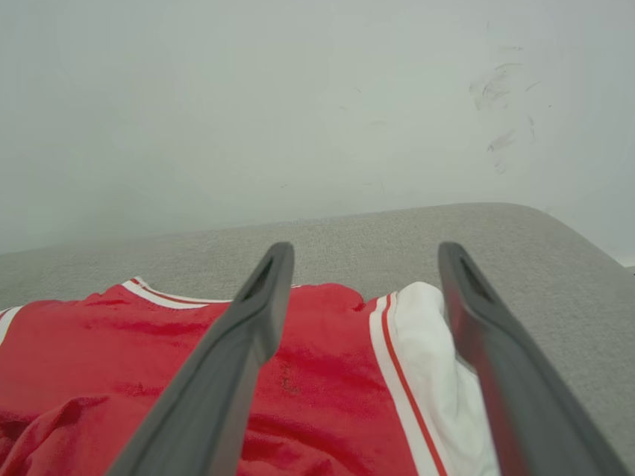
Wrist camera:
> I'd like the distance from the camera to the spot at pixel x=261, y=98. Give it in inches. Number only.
21.1
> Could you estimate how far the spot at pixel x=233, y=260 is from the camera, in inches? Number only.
14.6
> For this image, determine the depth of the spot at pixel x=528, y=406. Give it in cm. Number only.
5.9
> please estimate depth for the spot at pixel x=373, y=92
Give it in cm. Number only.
53.4
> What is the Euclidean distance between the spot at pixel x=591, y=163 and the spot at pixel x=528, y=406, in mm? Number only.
722
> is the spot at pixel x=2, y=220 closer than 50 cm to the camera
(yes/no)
No.
